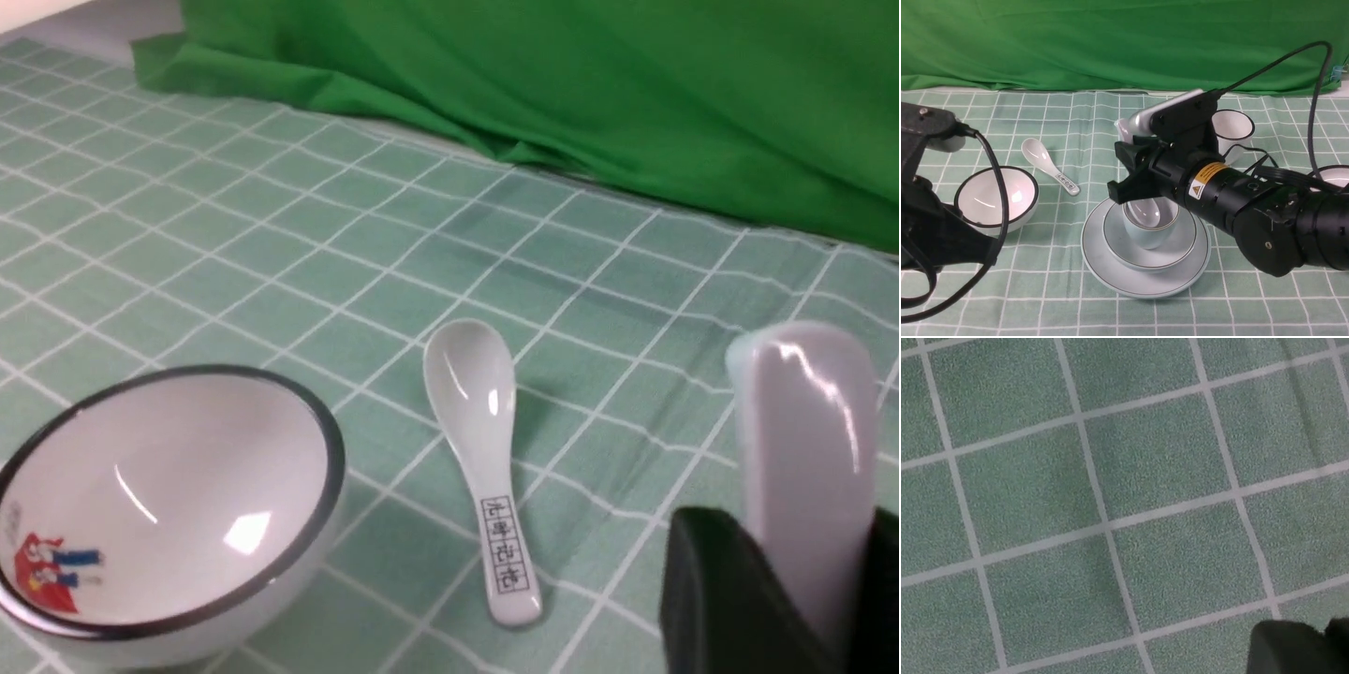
Input: I want to know how far the point at [1004, 587] is from the camera.
A) 0.29 m B) 0.42 m
Output: A
Input: Estimate depth: the point at [1160, 554].
A) 0.16 m B) 0.30 m
Output: B
Input: Measure how far the point at [1004, 587] and the point at [1098, 525] are from each other.
A) 0.02 m B) 0.07 m C) 0.04 m D) 0.01 m
Output: C
Input: How far is the point at [925, 483] located from the point at [1236, 460]?
A) 0.24 m B) 0.05 m C) 0.11 m D) 0.52 m
Output: C
Input: Say how far the point at [1281, 570] is from the point at [1160, 554].
A) 0.04 m B) 0.09 m C) 0.01 m D) 0.02 m
Output: A
Input: what depth is the point at [1305, 466] at
A) 1.32 m B) 0.31 m C) 2.74 m D) 0.64 m
Output: B
